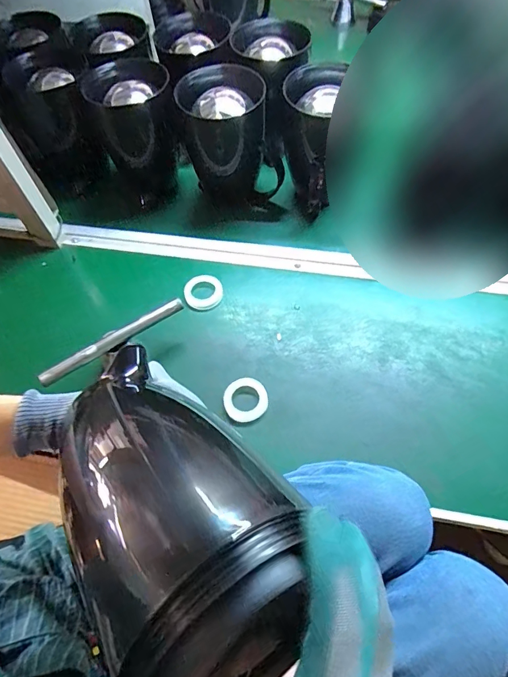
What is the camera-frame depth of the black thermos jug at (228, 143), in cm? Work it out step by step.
Opposite edges: (213, 64), (244, 203)
True size across the view ≈ 23.2 cm
Size in pixels = sqrt((244 - 213)^2 + (203 - 64)^2) = 142 px
Focal length ≈ 420 px
Depth = focal length * true size / size in pixels = 420 * 23.2 / 142 = 68.6 cm
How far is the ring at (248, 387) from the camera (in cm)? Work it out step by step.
Opposite edges: (245, 377), (245, 424)
True size across the view ≈ 6.2 cm
Size in pixels = 424 - 377 = 47 px
Depth = focal length * true size / size in pixels = 420 * 6.2 / 47 = 55.4 cm
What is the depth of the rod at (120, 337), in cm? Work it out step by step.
Opposite edges: (40, 383), (181, 301)
True size across the view ≈ 21.3 cm
Size in pixels = sqrt((181 - 40)^2 + (383 - 301)^2) = 163 px
Depth = focal length * true size / size in pixels = 420 * 21.3 / 163 = 54.9 cm
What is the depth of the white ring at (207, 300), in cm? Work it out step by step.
Opposite edges: (183, 292), (223, 292)
True size across the view ≈ 6.2 cm
Size in pixels = 223 - 183 = 40 px
Depth = focal length * true size / size in pixels = 420 * 6.2 / 40 = 65.1 cm
